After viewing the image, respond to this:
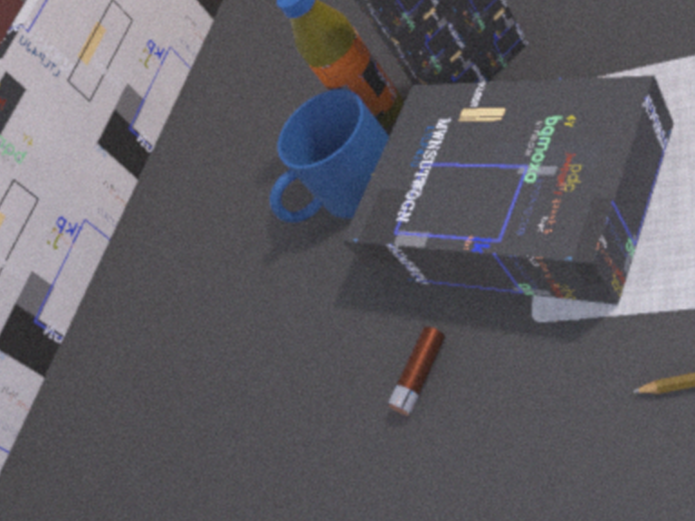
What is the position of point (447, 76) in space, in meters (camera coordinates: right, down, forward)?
(0.086, -0.159, 0.800)

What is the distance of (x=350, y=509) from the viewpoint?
0.664m

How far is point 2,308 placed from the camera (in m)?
0.886

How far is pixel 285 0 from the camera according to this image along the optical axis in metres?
0.773

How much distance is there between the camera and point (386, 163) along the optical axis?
752 millimetres

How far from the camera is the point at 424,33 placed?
764 millimetres

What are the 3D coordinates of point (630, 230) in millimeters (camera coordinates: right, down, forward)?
(197, -21, 649)

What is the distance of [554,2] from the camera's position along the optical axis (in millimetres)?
840

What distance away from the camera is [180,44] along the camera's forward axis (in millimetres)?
1087

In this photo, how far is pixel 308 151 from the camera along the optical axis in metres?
0.843

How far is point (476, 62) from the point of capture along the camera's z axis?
808mm

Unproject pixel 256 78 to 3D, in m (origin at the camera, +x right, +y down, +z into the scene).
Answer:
(-0.101, -0.200, 1.019)
